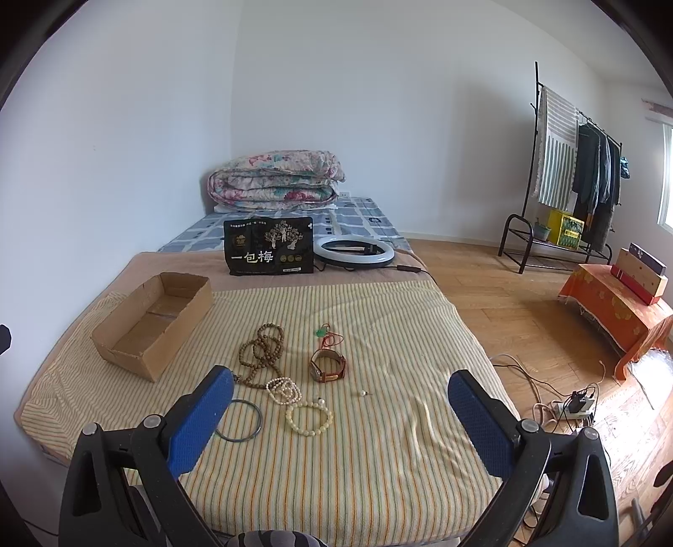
would the black snack bag be more than 7cm across
Options: No | Yes
Answer: Yes
Hey, which is nearer the camera, the striped yellow cloth or the cardboard box seen at x=143, y=333?
Options: the cardboard box | the striped yellow cloth
Answer: the striped yellow cloth
